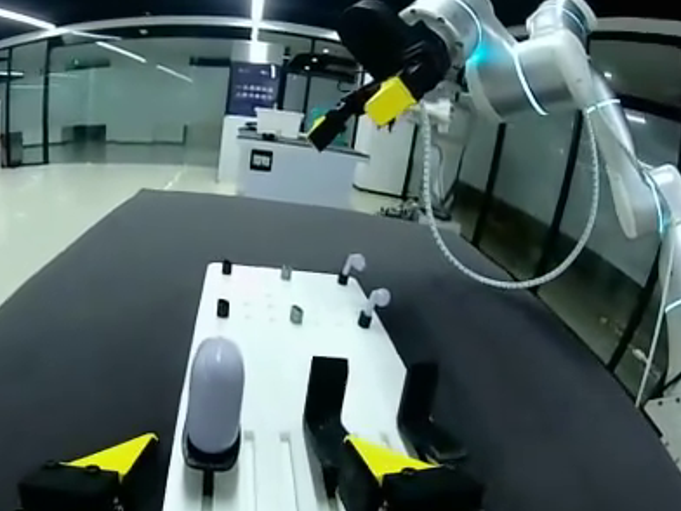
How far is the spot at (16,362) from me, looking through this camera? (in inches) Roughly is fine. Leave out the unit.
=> 7
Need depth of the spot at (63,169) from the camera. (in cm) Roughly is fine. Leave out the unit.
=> 382
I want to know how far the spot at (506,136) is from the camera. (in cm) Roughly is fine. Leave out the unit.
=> 336
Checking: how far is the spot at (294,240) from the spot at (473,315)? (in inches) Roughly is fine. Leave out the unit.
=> 10
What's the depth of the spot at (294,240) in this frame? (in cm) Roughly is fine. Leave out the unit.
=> 52
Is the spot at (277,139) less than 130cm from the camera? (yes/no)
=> no
